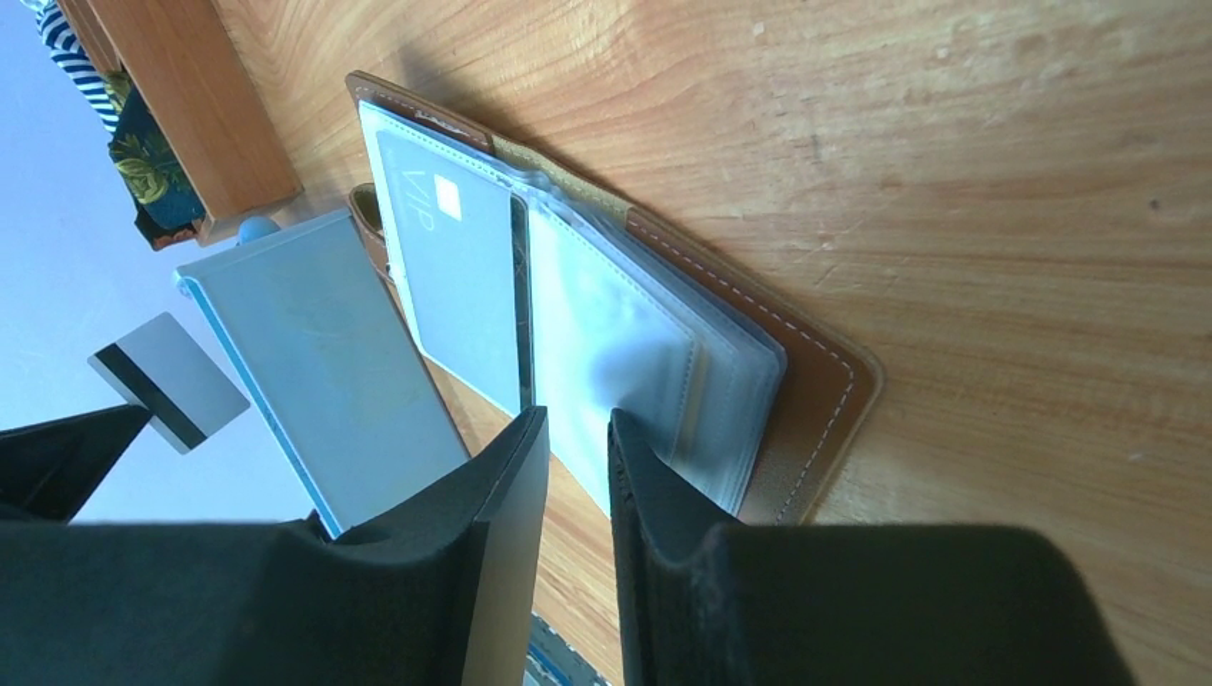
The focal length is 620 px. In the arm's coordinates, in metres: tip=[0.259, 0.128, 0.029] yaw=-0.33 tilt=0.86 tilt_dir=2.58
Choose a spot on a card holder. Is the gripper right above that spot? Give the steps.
Card holder: at (831, 386)
Going straight down, the gripper lands at: (600, 404)
Offset right in the picture ~ 0.051 m
Offset up in the picture ~ 0.037 m
Picture right, in the arm's axes = (cos(yaw), sin(yaw)) = (cos(-0.33), sin(-0.33)) = (0.946, -0.324)
Picture up, in the arm's axes = (-sin(yaw), cos(yaw)) = (0.324, 0.946)
Move = offset right * picture right + offset up * picture up = 0.051 * (0.946, -0.324) + 0.037 * (0.324, 0.946) = (0.060, 0.018) m
Target = tip + move = (0.259, 0.128) + (0.060, 0.018) = (0.319, 0.146) m
Length of the move = sqrt(0.060**2 + 0.018**2) = 0.063 m
Lined up (within 0.02 m)? 0.063 >= 0.02, so no
